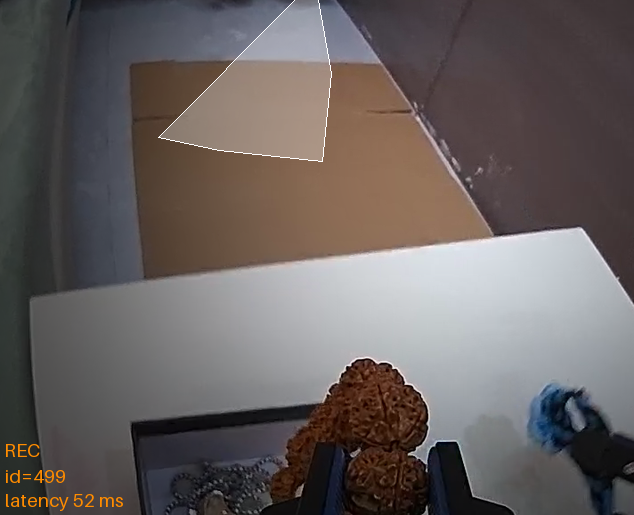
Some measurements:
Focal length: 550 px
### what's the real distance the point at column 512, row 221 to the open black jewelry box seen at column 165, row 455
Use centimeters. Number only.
96.4

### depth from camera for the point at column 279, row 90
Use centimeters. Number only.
131.2

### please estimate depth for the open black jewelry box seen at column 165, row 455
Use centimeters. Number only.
24.3

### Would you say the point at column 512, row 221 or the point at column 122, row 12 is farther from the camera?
point at column 122, row 12

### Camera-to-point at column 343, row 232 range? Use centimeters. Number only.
104.5

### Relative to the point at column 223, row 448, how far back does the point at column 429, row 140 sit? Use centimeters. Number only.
105.1

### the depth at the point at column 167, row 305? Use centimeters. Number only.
32.5

